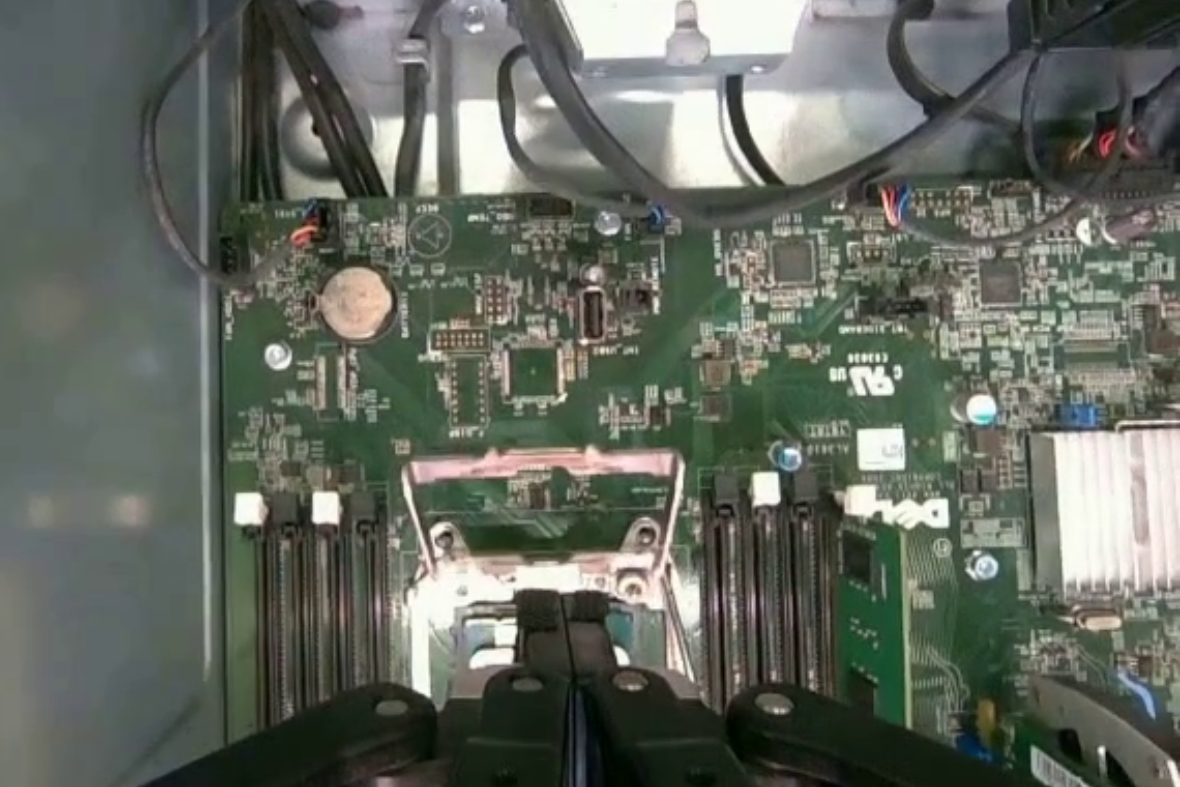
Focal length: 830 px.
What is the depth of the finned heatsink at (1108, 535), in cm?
21.9
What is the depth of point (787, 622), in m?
0.223
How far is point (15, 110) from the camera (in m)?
0.144
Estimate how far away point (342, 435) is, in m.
0.231
